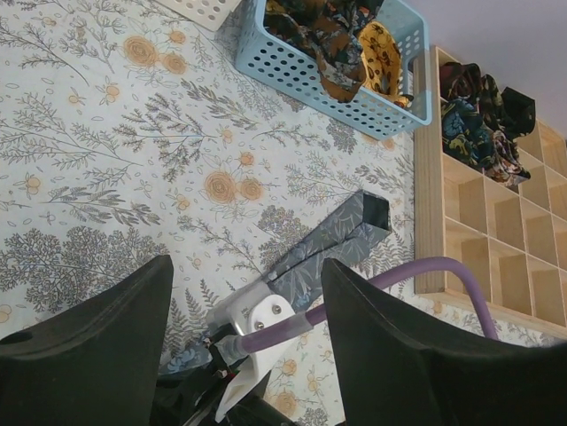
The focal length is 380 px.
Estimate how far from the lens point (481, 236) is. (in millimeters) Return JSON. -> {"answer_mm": 632}
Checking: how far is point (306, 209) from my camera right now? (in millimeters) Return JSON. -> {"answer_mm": 505}
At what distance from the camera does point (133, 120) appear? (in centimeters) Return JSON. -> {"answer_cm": 40}
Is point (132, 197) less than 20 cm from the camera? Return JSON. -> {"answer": false}
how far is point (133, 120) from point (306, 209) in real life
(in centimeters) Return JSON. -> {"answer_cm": 24}
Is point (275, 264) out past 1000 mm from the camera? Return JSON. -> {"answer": false}
